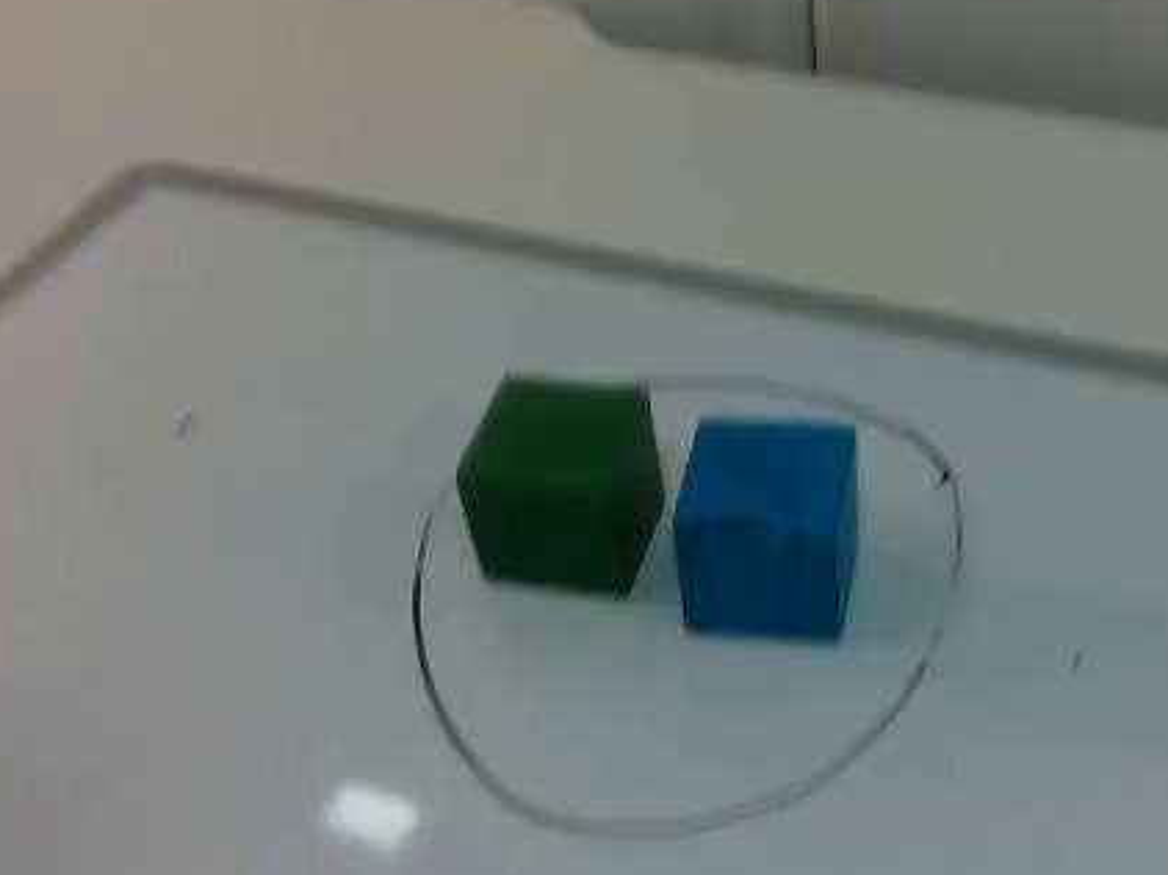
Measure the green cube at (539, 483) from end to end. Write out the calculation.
Real size ≈ 6.6 cm
Edge pixels: (457, 477), (661, 493)
Size in the image = √((661 − 457)² + (493 − 477)²) = 205 px
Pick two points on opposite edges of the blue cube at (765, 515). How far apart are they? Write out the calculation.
Real size ≈ 6.4 cm
Edge pixels: (760, 635), (770, 422)
Size in the image = √((770 − 760)² + (635 − 422)²) = 213 px
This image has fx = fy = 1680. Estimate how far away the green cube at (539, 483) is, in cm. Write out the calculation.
Distance from the camera = focal length × real size / size in the image = 1680 × 6.6 / 205 = 54.1 cm
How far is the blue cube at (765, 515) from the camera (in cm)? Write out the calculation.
Distance from the camera = focal length × real size / size in the image = 1680 × 6.4 / 213 = 50.5 cm
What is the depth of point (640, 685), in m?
0.506
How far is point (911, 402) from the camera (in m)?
0.594
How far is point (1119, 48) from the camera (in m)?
0.748
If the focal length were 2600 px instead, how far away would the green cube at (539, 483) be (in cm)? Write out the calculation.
Distance from the camera = focal length × real size / size in the image = 2600 × 6.6 / 205 = 83.7 cm
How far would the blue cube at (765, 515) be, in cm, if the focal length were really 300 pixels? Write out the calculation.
Distance from the camera = focal length × real size / size in the image = 300 × 6.4 / 213 = 9.0 cm
